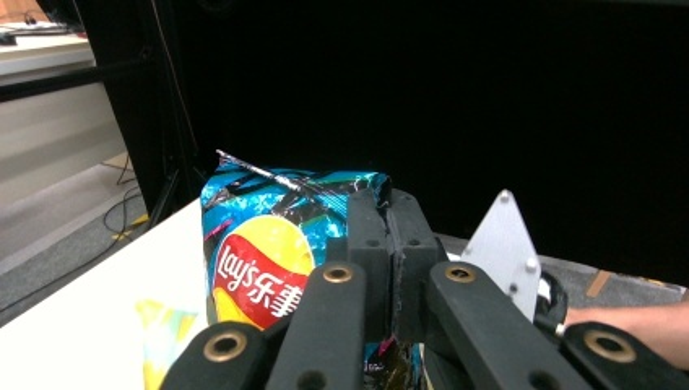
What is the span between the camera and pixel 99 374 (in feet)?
1.089

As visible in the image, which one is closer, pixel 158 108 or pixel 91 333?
pixel 91 333

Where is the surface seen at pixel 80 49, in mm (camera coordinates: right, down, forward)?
(-1054, -581, 1393)

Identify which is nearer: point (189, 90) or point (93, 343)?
point (93, 343)

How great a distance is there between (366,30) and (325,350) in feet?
4.040

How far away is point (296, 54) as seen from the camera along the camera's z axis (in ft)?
4.134

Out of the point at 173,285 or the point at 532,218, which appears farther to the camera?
the point at 532,218

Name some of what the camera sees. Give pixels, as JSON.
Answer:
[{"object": "chip bag", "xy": [259, 251]}]

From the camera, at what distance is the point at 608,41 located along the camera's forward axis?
3.143 ft

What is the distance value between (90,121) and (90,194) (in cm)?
44.1

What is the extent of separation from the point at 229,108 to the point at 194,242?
1.068m

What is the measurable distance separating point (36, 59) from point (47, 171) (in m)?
0.425

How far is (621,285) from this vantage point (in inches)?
54.86

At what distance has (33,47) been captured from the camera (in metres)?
1.277

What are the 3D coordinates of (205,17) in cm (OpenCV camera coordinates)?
(-51.5, -65.9, 129.4)

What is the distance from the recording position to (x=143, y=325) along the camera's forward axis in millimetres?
380

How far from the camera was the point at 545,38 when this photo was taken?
3.278 feet

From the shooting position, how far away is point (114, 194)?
1.798m
